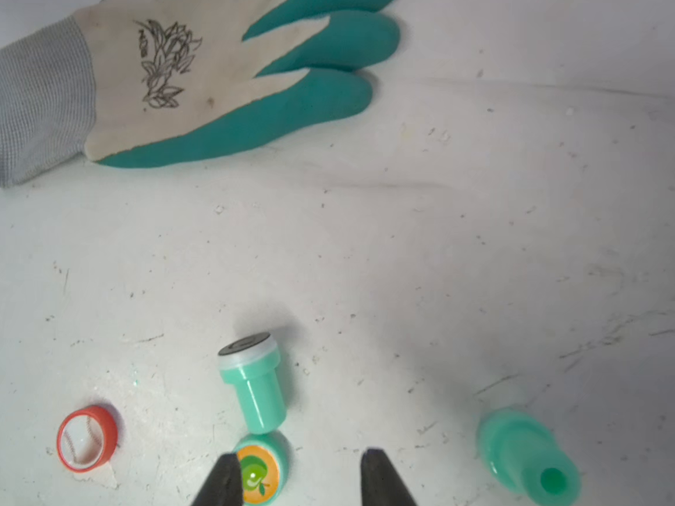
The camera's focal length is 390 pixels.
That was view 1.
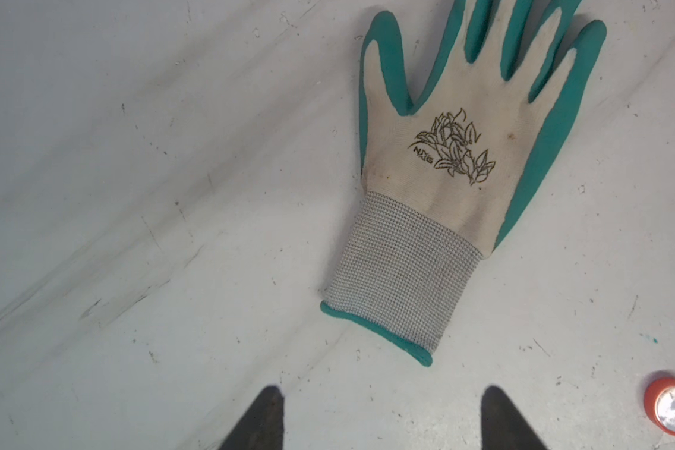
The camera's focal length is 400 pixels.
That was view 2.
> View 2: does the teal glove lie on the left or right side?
right
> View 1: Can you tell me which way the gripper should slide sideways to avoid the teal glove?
right
